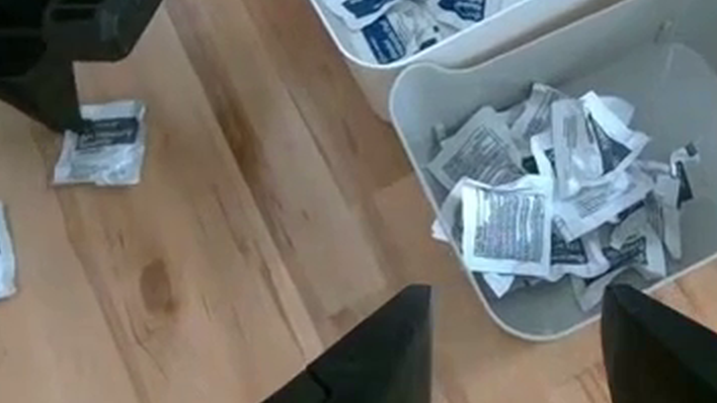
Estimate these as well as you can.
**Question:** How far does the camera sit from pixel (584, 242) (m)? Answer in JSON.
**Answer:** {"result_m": 0.314}

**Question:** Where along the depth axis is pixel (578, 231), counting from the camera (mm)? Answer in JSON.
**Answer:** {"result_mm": 310}

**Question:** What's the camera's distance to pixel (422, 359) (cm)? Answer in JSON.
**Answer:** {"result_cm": 8.8}

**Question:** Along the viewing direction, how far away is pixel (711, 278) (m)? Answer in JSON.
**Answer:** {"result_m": 0.318}

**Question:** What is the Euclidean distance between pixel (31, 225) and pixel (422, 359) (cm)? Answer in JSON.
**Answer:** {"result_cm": 35.7}

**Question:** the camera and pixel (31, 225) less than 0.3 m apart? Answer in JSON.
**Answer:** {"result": false}

